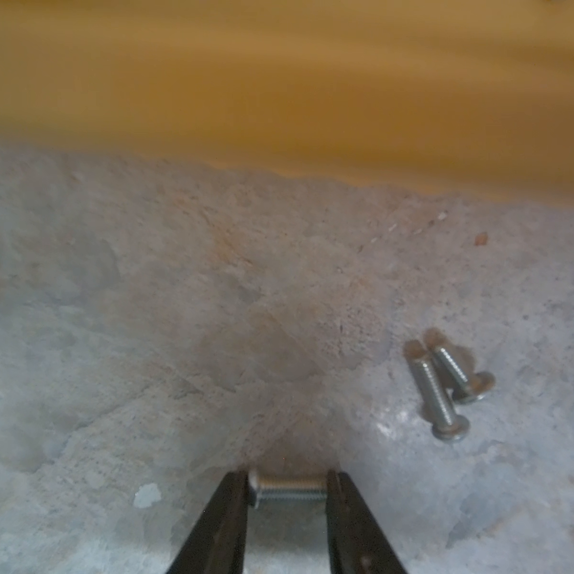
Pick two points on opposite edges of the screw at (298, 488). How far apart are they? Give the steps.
Real size: about 2.2 cm
Opposite edges: (248, 488), (326, 488)
Size in pixels = 326 - 248 = 78 px
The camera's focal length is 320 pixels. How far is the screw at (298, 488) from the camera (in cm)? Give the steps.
Depth = focal length * real size / size in pixels = 320 * 2.2 / 78 = 9.0 cm
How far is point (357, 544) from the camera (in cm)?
6.5
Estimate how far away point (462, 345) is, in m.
0.085
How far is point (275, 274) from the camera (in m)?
0.082
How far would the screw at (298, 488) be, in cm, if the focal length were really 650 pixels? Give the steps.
Depth = focal length * real size / size in pixels = 650 * 2.2 / 78 = 18.3 cm
